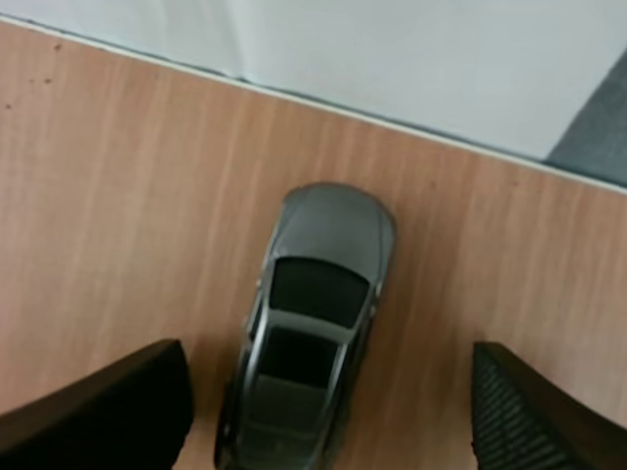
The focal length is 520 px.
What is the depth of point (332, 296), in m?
0.102
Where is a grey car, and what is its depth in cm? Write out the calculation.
Location: (308, 329)
Endpoints: (247, 321), (363, 354)
Span in pixels = √((363 - 247)² + (354 - 321)²) = 121 px
Real span ≈ 2.4 cm
Depth = focal length · real span / span in pixels = 520 · 2.4 / 121 = 10.3 cm
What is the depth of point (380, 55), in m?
0.114
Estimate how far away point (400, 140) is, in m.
0.112
